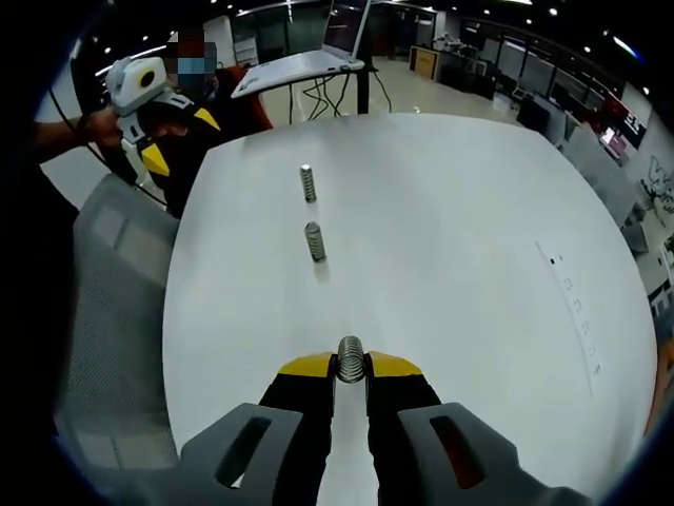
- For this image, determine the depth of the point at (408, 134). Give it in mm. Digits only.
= 417
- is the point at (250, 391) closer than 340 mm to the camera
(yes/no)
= Yes.
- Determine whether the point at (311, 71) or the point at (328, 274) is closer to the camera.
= point at (328, 274)
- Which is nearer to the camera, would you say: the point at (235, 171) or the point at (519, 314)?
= point at (519, 314)
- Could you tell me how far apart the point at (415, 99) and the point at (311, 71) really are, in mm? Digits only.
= 3089
